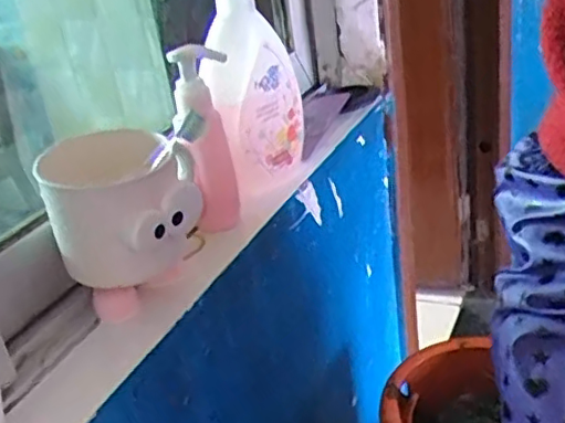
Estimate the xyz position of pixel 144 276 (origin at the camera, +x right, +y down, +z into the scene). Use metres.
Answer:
(-0.089, 0.042, 0.449)

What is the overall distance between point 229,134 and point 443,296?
1426 millimetres

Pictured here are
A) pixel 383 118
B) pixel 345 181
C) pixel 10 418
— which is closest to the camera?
pixel 10 418

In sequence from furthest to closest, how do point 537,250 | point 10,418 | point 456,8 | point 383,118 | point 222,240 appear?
point 456,8 → point 383,118 → point 222,240 → point 10,418 → point 537,250

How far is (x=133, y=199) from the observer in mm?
418

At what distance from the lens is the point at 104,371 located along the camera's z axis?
0.463 metres

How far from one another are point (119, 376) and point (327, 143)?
32.1 cm

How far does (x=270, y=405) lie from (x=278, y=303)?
0.298 ft

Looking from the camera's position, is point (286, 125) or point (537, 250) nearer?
point (537, 250)

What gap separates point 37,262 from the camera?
47.1 centimetres

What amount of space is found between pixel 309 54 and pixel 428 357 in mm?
389

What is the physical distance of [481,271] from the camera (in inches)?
73.58

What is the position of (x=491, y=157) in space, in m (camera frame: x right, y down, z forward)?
(0.504, -0.131, 1.636)

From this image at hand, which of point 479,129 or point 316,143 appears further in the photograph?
point 479,129

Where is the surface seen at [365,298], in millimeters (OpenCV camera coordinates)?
(99, 104, 816)

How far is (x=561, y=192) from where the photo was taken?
0.988 feet

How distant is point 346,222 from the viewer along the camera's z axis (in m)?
0.736

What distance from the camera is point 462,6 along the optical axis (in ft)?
5.216

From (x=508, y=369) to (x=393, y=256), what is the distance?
0.583 m

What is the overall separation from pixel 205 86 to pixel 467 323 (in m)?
1.443

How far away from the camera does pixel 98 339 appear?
46.0cm

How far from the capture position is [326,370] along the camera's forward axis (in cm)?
72.0
